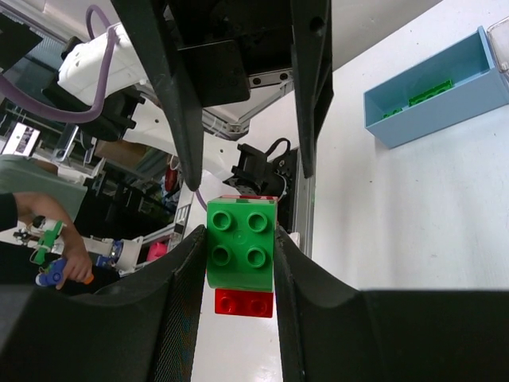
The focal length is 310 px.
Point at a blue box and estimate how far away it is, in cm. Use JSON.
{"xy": [467, 64], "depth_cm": 42.9}
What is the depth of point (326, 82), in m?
0.212
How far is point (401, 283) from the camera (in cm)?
41.3
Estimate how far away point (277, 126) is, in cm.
80.0
